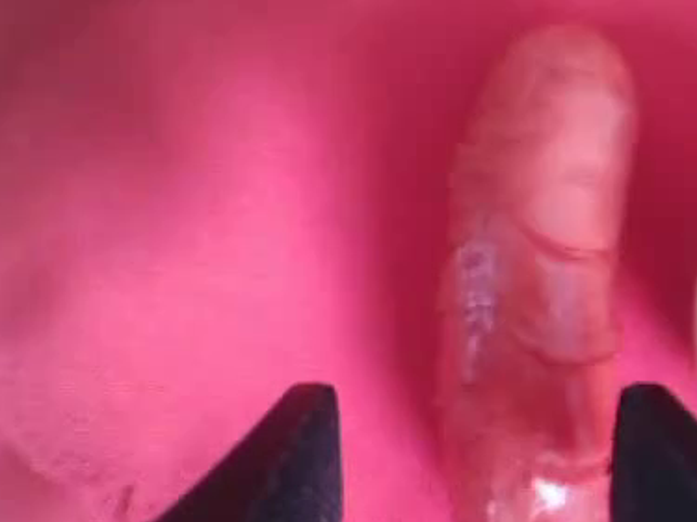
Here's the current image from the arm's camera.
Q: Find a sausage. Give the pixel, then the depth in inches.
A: <534, 251>, 5.4 in
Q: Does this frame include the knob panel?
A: No.
